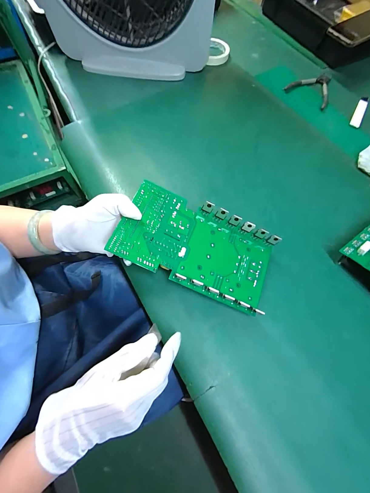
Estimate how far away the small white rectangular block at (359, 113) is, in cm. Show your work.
Endpoints: (364, 97), (353, 127)
Real size ≈ 7.8 cm
Size in pixels = √((364 - 353)² + (127 - 97)²) = 32 px
Focal length ≈ 210 px
Depth = focal length × real size / size in pixels = 210 × 7.8 / 32 = 51.2 cm
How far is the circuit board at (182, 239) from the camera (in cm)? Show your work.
Endpoints: (107, 242), (264, 313)
Real size ≈ 25.9 cm
Size in pixels = √((264 - 107)² + (313 - 242)²) = 172 px
Depth = focal length × real size / size in pixels = 210 × 25.9 / 172 = 31.6 cm
